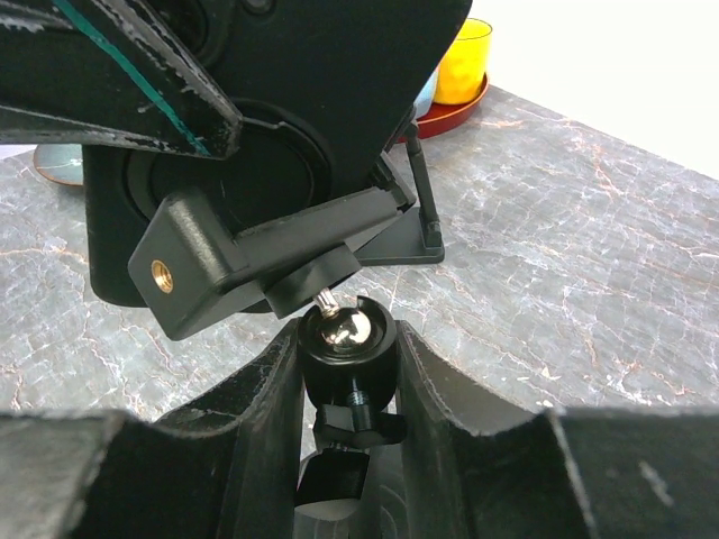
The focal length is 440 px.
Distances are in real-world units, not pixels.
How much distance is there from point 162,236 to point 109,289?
3.08 inches

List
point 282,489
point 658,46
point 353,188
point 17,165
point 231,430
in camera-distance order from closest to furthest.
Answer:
point 231,430 → point 282,489 → point 353,188 → point 658,46 → point 17,165

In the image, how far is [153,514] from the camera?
0.147 feet

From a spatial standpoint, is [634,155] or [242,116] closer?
[242,116]

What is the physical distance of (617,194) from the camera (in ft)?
1.449

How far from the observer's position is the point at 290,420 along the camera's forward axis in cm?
10.8

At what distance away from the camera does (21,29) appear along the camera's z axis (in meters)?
0.073

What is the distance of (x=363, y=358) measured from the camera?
112 millimetres

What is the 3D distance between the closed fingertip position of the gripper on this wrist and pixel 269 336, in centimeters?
19.7

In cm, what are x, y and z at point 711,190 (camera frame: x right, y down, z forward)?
(36.1, -8.2, 44.3)

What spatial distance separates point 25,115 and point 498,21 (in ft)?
2.234

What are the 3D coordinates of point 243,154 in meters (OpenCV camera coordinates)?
(-0.030, -0.030, 0.113)

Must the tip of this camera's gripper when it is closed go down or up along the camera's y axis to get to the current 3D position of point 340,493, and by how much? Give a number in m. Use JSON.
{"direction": "down", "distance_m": 0.035}

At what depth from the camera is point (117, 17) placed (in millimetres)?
75

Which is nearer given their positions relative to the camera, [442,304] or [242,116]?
[242,116]

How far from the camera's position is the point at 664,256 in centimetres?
37.8

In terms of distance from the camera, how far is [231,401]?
0.083 meters

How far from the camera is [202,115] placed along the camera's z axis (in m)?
0.092

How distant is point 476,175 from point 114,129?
428mm

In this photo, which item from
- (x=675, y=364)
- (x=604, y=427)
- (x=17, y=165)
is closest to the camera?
(x=604, y=427)

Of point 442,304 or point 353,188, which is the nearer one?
point 353,188

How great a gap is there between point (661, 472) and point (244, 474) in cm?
5.5

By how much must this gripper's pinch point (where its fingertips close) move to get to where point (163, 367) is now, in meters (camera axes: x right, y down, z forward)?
(-0.138, 0.050, 0.167)

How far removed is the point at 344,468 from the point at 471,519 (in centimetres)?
5.3

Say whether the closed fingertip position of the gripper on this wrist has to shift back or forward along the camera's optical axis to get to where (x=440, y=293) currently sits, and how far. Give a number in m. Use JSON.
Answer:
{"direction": "forward", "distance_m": 0.209}

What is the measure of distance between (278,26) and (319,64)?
1.2 centimetres

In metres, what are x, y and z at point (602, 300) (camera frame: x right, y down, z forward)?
(0.195, 0.024, 0.346)
